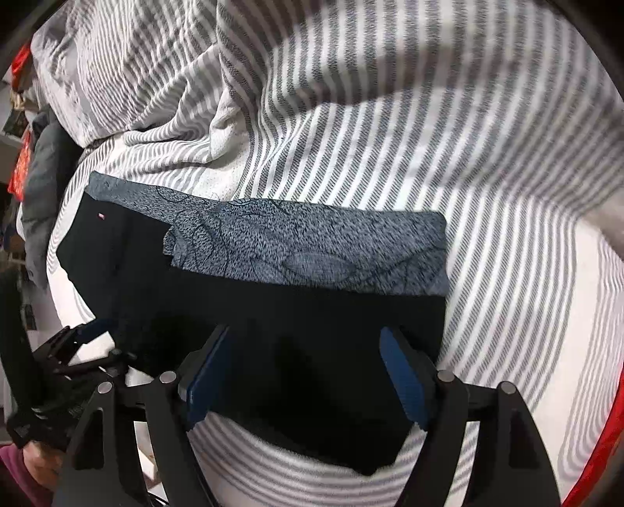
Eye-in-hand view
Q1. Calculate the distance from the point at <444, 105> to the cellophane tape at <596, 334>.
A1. No cellophane tape in this image.

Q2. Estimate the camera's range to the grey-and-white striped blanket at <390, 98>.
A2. 142mm.

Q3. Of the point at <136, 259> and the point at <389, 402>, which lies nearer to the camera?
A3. The point at <389, 402>.

